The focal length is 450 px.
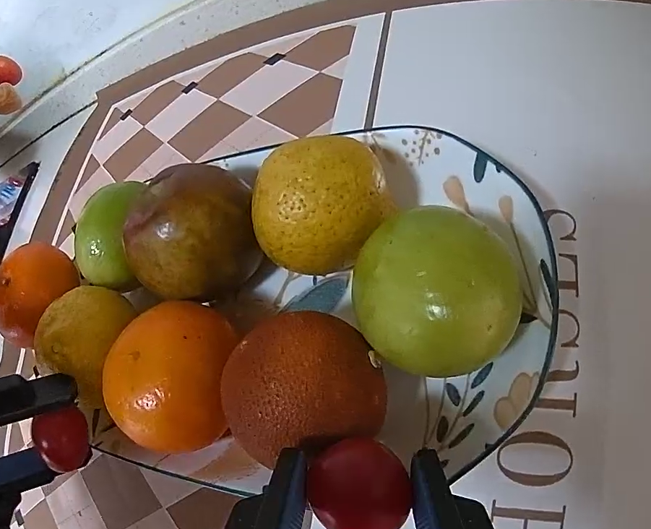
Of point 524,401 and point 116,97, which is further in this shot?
point 116,97

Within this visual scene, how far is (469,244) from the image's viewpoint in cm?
11.9

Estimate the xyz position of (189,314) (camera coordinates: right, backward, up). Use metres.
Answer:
(-0.052, -0.166, -0.018)

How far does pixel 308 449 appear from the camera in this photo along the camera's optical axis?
122mm

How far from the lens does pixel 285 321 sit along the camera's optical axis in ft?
0.450

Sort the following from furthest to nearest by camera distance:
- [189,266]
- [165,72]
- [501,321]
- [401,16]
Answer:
1. [165,72]
2. [401,16]
3. [189,266]
4. [501,321]

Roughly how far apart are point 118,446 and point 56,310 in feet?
0.234

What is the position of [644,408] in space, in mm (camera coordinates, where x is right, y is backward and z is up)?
(115, -124, -47)

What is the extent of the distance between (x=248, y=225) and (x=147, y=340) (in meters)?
0.062

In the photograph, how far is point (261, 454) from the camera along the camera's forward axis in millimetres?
128

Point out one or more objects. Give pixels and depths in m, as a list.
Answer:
- patterned plate [541,261]: 0.138 m
- dark orange [303,384]: 0.124 m
- small red tomato [360,493]: 0.095 m

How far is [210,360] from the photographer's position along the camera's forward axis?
15.5 cm

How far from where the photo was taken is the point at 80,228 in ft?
0.703

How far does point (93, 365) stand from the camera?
176 millimetres

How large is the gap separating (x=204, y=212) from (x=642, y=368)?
0.586ft

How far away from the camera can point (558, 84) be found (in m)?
0.197

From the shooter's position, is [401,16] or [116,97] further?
[116,97]
